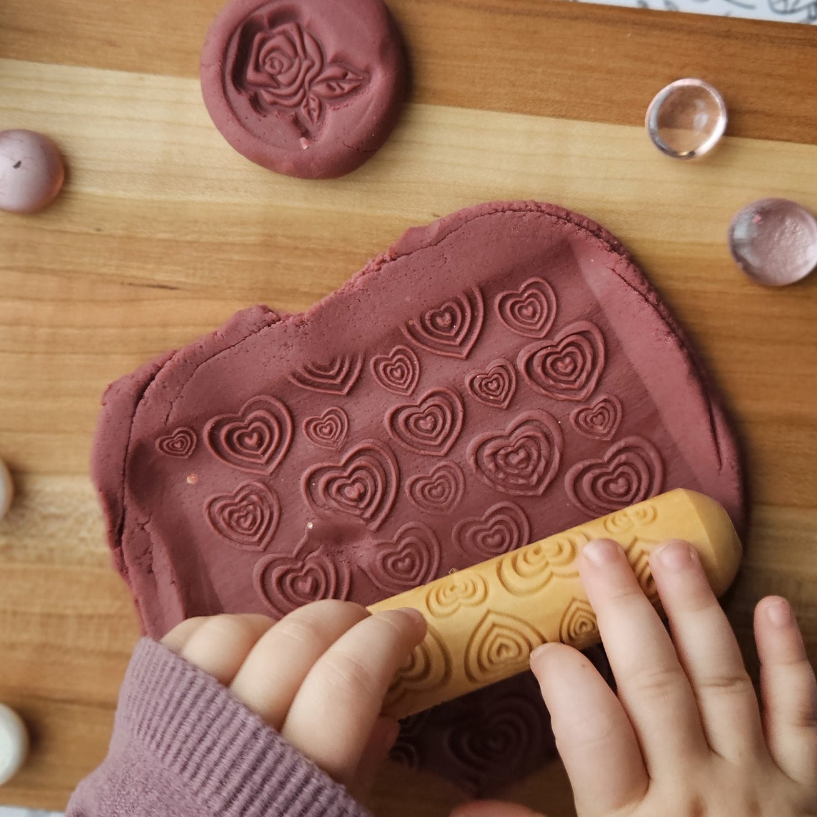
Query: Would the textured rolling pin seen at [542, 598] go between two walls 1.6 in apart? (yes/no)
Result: yes
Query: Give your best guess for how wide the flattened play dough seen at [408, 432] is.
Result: roughly 5.2 in
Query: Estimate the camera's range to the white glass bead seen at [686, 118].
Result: roughly 11.3 in
